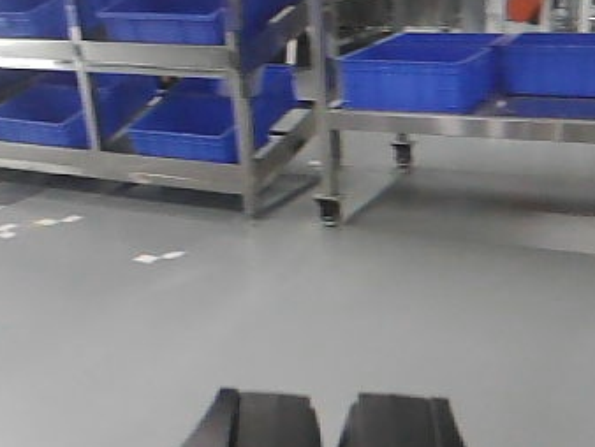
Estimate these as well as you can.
| point (110,257) depth from viewpoint | 2.61 m |
| point (122,108) or point (472,342) in front | point (472,342) |
| nearer to lens (point (69,43) / point (131,277)) | point (131,277) |
| greater camera distance (point (581,64), point (544,425)) | point (581,64) |
